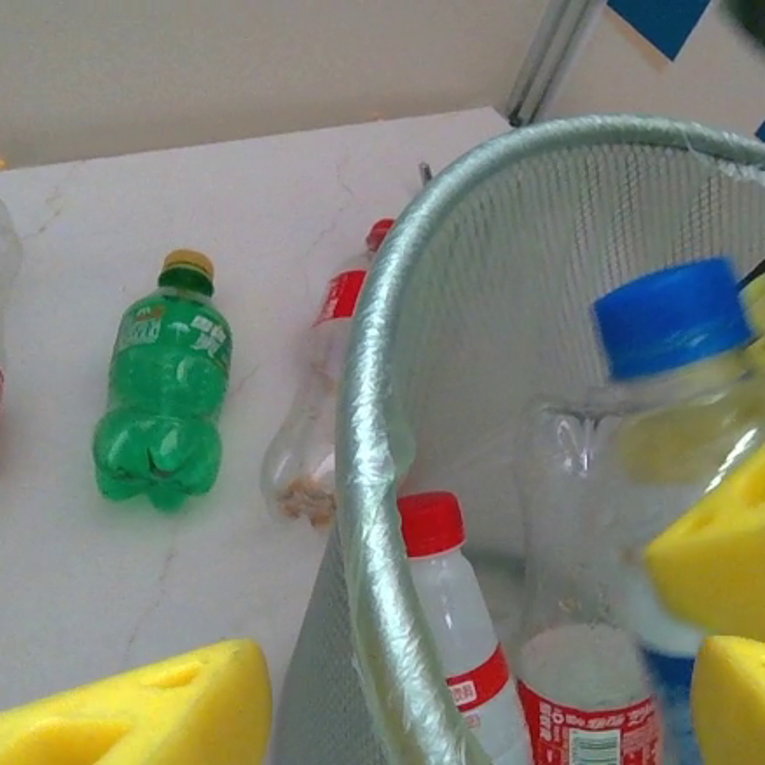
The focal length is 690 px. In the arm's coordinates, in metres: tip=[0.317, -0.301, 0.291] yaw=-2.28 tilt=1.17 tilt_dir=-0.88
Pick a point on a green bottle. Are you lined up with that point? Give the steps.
Green bottle: at (163, 376)
Spot straight below the gripper: below the picture
Error right in the picture ≈ -0.091 m
Error up in the picture ≈ 0.205 m
Picture right, in the arm's axes = (cos(yaw), sin(yaw)) = (cos(-2.28), sin(-2.28)) = (-0.651, -0.759)
Picture up, in the arm's axes = (-sin(yaw), cos(yaw)) = (0.759, -0.651)
Move = error right × picture right + error up × picture up = -0.091 × (-0.651, -0.759) + 0.205 × (0.759, -0.651) = (0.215, -0.064) m
Target = tip + move = (0.317, -0.301) + (0.215, -0.064) = (0.532, -0.365) m
Length of the move = √(0.215² + (-0.064)²) = 0.224 m
Lined up (within 0.02 m)? 0.224 ≥ 0.02, so no
